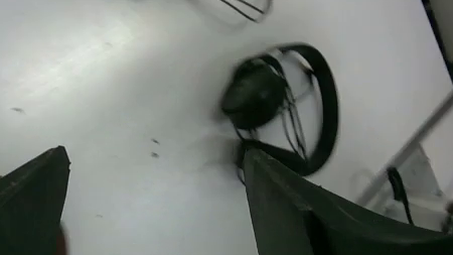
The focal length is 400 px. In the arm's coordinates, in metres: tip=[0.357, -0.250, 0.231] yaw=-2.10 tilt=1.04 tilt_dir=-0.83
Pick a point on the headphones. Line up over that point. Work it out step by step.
Headphones: at (257, 96)
Where the gripper would land: (51, 151)
Offset right in the image ≈ 0.190 m
Offset up in the image ≈ 0.052 m
Image right, in the arm's axes = (cos(yaw), sin(yaw)) = (cos(-2.10), sin(-2.10)) = (-0.505, -0.863)
Image up, in the arm's axes = (-sin(yaw), cos(yaw)) = (0.863, -0.505)
Move = offset right × image right + offset up × image up = 0.190 × (-0.505, -0.863) + 0.052 × (0.863, -0.505) = (-0.051, -0.190) m
Goal = tip + move = (0.357, -0.250) + (-0.051, -0.190) = (0.306, -0.440) m
Length of the move = √((-0.051)² + (-0.190)²) = 0.197 m
Lined up before moving (within 0.02 m)? 0.197 ≥ 0.02, so no
